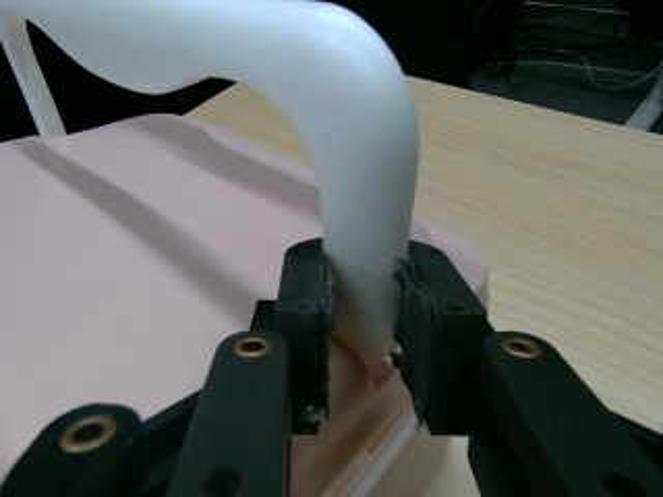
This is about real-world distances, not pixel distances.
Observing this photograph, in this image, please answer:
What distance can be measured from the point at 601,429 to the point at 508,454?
16 millimetres

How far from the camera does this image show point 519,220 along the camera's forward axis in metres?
0.378

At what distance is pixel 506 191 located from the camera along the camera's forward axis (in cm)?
40.3

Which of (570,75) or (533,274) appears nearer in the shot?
(533,274)

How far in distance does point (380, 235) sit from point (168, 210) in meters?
0.123

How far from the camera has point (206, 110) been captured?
57.8cm

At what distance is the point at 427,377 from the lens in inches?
3.05

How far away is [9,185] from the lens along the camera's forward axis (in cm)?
20.1

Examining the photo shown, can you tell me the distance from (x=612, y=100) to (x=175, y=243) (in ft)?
6.006

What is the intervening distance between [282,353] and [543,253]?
13.00 inches

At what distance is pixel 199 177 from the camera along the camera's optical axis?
8.13 inches

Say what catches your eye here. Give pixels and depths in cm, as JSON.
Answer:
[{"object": "white handle", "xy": [340, 125], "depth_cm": 8.0}]

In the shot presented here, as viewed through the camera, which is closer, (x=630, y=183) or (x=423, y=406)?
(x=423, y=406)

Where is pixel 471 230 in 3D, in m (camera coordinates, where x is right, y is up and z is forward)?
(0.116, 0.015, 0.376)

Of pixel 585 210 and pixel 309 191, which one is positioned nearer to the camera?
pixel 309 191

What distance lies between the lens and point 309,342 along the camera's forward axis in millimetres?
76

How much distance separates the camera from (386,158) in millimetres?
81

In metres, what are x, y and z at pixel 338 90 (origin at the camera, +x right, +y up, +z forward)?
(0.001, 0.027, 0.077)
